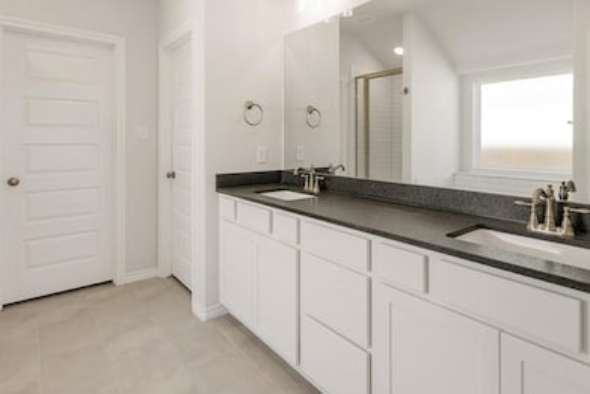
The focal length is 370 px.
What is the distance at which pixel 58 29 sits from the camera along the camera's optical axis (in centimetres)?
265

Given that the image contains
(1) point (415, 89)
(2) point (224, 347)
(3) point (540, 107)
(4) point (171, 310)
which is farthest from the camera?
(4) point (171, 310)

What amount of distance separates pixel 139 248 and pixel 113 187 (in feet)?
1.87

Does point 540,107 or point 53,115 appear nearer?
point 540,107

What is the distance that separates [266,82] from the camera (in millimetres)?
2672

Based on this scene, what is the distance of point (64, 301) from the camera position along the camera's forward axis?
9.46 ft

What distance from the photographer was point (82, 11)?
273 cm

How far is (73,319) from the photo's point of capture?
103 inches

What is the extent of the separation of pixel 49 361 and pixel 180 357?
2.33ft

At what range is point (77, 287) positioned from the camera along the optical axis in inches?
121

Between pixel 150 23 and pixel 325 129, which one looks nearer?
pixel 325 129

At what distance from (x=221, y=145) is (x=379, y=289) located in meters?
1.55

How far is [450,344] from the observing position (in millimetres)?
1227

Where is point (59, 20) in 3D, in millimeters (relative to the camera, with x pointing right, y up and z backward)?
(-1813, 1374, -2656)

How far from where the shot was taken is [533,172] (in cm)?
151

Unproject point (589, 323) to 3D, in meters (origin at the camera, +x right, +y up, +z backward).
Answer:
(0.71, -0.30, -0.94)

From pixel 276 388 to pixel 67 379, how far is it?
1.08m

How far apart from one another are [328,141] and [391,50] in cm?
72

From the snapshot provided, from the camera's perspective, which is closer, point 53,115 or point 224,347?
point 224,347

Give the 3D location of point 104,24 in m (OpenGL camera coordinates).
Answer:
(-1.57, 1.43, -2.85)

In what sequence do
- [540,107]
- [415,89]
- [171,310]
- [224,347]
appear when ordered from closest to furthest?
[540,107] → [415,89] → [224,347] → [171,310]

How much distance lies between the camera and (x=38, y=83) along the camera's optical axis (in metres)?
2.67

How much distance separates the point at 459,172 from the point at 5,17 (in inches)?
124
